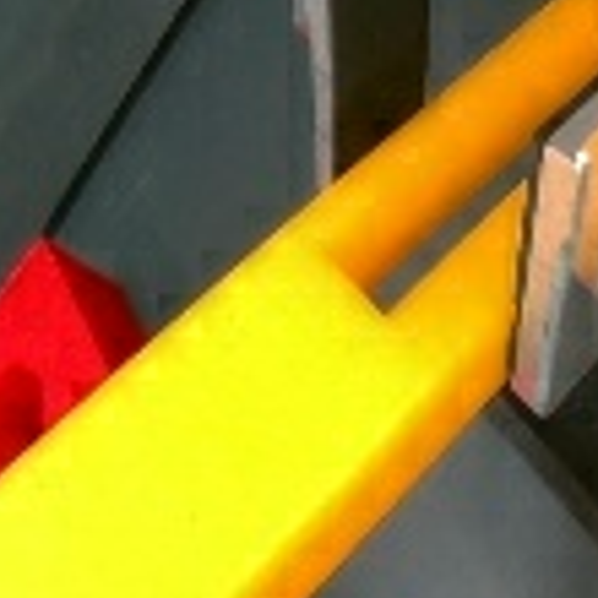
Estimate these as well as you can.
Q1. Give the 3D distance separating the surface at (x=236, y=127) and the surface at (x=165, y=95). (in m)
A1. 0.045 m

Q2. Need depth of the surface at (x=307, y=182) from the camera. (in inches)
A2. 15.1 in

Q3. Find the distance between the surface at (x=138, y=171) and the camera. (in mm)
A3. 430 mm

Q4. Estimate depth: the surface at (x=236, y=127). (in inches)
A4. 16.1 in

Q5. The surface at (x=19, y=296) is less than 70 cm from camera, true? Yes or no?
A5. yes

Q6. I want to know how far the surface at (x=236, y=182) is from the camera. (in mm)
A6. 402 mm

